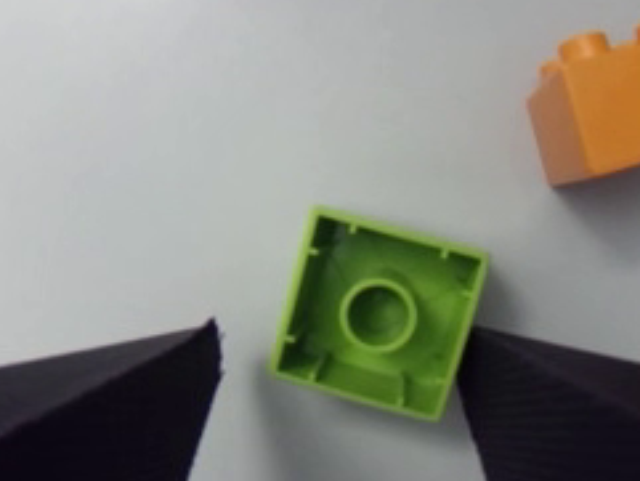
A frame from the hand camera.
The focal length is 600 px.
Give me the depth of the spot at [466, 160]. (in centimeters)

12.0 centimeters

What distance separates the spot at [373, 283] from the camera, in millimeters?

102 millimeters

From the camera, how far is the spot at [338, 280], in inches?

4.4 inches

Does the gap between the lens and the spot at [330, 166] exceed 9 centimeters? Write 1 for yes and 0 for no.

1

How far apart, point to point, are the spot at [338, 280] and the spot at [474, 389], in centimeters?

3.2 centimeters

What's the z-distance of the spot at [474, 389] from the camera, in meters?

0.103 meters

